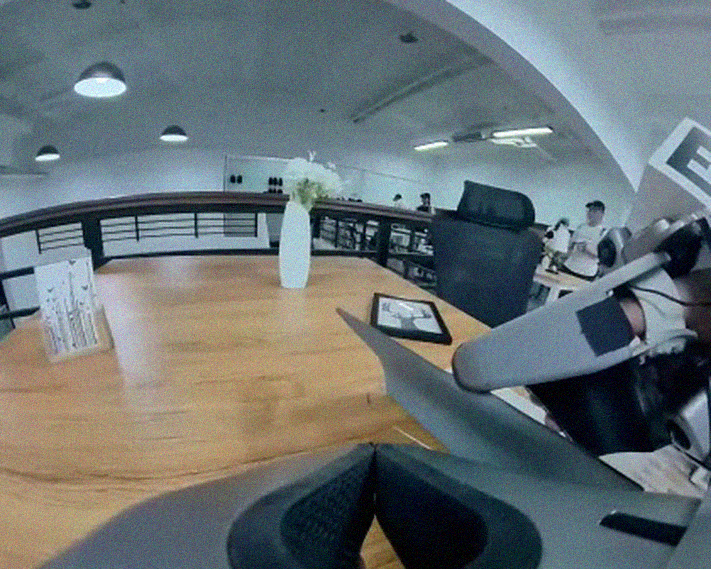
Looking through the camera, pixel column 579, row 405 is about 8.0 cm away.
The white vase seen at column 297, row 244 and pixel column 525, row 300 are 98.2 cm apart.
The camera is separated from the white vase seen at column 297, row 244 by 60.7 cm.
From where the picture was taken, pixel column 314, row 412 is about 25.1 cm away.
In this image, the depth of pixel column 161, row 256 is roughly 84.6 cm.
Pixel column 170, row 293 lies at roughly 51.6 cm from the camera.
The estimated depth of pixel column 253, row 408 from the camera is 24.3 cm.
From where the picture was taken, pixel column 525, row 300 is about 99.7 cm away.
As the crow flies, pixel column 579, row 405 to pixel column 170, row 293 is 67.8 cm.
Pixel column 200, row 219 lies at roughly 535.0 cm from the camera.
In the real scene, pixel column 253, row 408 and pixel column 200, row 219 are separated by 633.8 cm, point to point.
